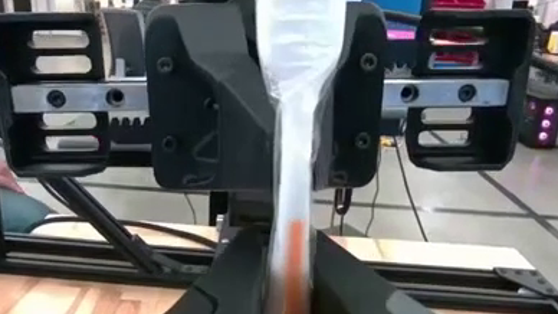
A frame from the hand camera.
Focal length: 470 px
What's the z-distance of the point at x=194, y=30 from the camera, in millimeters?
Approximately 137 millimeters.

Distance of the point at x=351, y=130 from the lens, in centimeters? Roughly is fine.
Approximately 15 centimeters.

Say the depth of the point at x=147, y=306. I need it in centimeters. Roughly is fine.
Approximately 55 centimeters.

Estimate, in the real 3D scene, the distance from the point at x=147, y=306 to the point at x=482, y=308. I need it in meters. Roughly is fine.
Approximately 0.42 meters.

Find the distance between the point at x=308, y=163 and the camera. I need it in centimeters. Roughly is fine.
Approximately 9 centimeters.

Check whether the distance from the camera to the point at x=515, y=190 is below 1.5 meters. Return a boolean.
False

